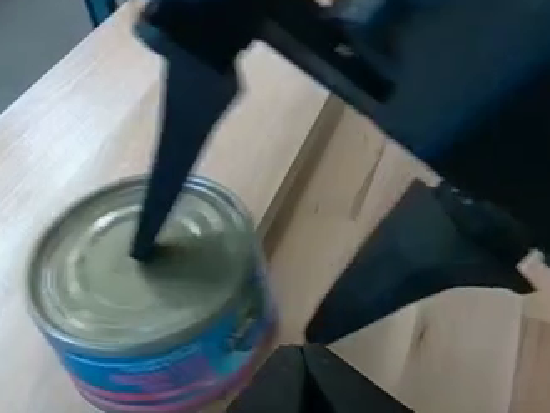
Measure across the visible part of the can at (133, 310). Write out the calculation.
True size ≈ 7.3 cm
Edge pixels: (59, 357), (255, 234)
Size in pixels = √((255 - 59)² + (357 - 234)²) = 231 px
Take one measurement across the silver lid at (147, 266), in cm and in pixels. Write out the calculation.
True size ≈ 7.4 cm
Edge pixels: (30, 266), (249, 266)
Size in pixels = 249 - 30 = 219 px
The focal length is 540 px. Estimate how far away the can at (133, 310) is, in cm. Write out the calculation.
Distance from the camera = focal length · true size / size in pixels = 540 · 7.3 / 231 = 17.1 cm
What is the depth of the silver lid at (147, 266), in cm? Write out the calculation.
Distance from the camera = focal length · true size / size in pixels = 540 · 7.4 / 219 = 18.2 cm
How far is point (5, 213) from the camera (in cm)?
27.9
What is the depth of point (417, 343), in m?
0.24
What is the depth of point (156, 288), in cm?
17.1
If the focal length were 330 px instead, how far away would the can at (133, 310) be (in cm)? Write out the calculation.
Distance from the camera = focal length · true size / size in pixels = 330 · 7.3 / 231 = 10.4 cm
